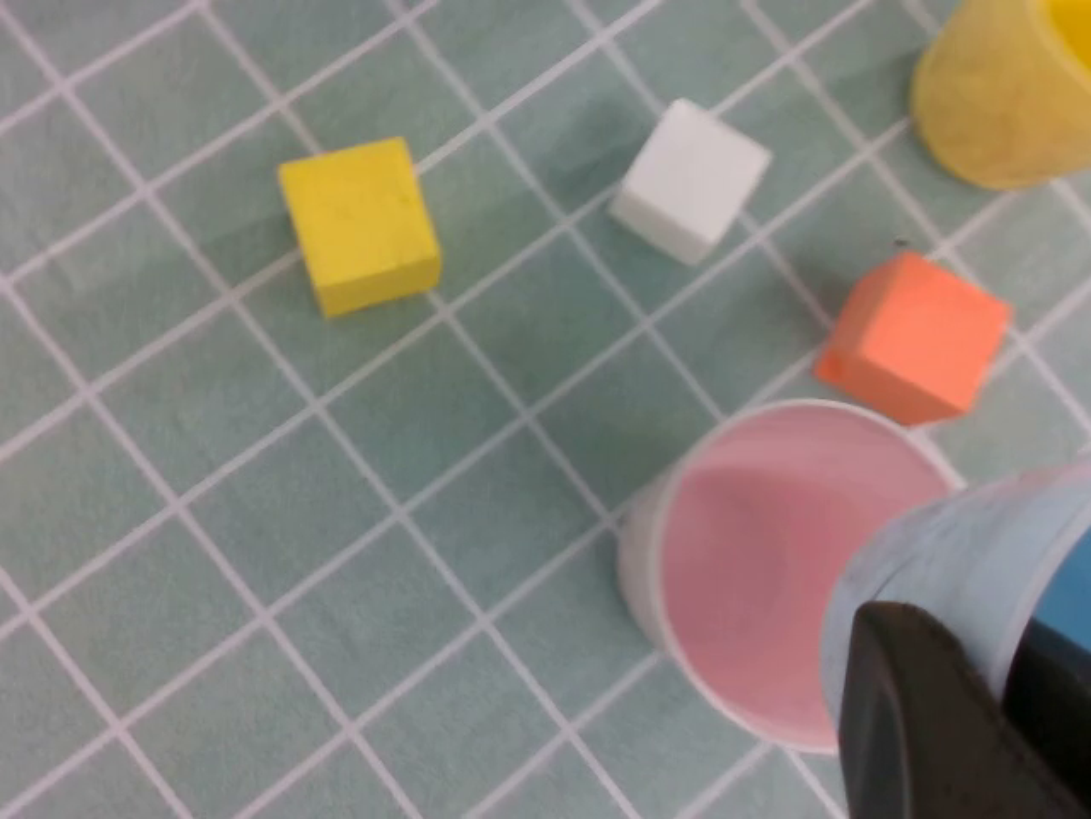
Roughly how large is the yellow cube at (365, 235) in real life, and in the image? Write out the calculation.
True size ≈ 4.5 cm
Edge pixels: (339, 150), (385, 299)
Size in pixels = √((385 − 339)² + (299 − 150)²) = 156 px
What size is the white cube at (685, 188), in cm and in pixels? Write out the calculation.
True size ≈ 4.2 cm
Edge pixels: (652, 242), (725, 125)
Size in pixels = √((725 − 652)² + (242 − 125)²) = 138 px
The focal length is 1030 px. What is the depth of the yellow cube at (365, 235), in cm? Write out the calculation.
Distance = focal length × true size ÷ size in pixels = 1030 × 4.5 ÷ 156 = 29.7 cm
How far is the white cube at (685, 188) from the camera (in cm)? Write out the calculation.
Distance = focal length × true size ÷ size in pixels = 1030 × 4.2 ÷ 138 = 31.3 cm
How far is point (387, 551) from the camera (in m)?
0.31
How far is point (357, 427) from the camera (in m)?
0.32
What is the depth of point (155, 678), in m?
0.30
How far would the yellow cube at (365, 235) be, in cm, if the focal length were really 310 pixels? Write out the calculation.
Distance = focal length × true size ÷ size in pixels = 310 × 4.5 ÷ 156 = 8.9 cm
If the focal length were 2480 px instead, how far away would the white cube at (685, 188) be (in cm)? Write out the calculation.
Distance = focal length × true size ÷ size in pixels = 2480 × 4.2 ÷ 138 = 75.5 cm
